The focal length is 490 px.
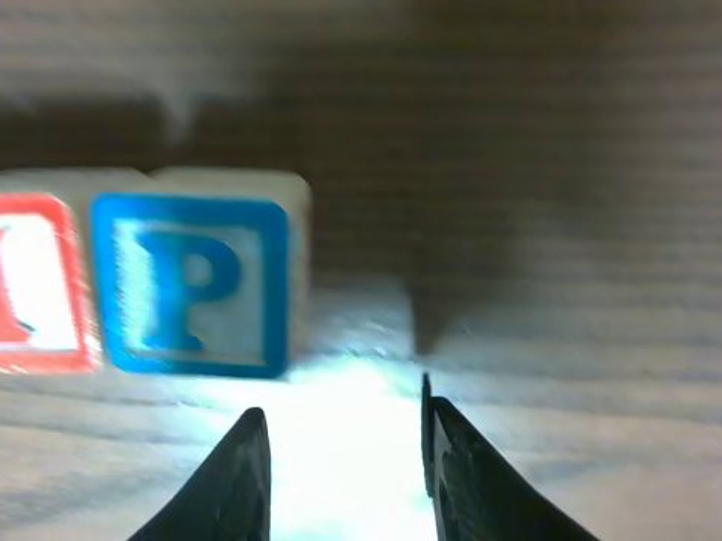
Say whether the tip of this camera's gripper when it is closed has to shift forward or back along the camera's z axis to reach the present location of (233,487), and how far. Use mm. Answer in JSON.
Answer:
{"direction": "back", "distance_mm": 27}

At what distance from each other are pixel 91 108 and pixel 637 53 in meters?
0.105

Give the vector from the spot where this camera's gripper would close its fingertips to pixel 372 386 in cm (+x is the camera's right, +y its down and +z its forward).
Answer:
(0.7, -0.7, 1.9)

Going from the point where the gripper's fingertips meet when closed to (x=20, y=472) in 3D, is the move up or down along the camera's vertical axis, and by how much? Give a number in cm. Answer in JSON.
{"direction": "down", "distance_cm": 1.8}

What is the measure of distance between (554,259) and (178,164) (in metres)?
0.081

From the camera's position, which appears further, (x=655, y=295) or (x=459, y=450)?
(x=655, y=295)

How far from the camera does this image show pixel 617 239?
10.3 centimetres

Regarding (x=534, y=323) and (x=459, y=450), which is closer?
(x=459, y=450)

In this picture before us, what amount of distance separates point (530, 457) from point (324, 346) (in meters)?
0.058

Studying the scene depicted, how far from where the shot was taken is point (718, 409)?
11.6 cm

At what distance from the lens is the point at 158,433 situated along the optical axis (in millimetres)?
118

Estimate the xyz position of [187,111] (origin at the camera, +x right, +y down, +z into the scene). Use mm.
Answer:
(-34, -31, 95)

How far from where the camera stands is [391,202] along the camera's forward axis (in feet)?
0.330

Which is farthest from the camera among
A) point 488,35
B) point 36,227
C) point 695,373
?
point 695,373

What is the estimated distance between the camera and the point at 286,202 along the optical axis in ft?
0.236

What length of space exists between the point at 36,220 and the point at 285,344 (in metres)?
0.042

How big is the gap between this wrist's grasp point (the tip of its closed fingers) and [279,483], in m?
0.038

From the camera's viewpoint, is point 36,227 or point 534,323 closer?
point 36,227

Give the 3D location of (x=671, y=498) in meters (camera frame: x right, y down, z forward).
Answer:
(0.077, 0.057, 0.124)

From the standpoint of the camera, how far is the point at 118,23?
0.089 metres

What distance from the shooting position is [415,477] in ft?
0.401

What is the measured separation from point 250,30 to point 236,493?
80 millimetres

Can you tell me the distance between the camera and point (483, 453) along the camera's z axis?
74mm

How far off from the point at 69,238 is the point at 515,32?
8.5cm

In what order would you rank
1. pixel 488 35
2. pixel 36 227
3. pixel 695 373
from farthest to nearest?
pixel 695 373, pixel 488 35, pixel 36 227

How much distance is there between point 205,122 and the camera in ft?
0.312

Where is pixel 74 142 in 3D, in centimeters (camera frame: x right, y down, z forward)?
(-5.8, -2.6, 9.6)
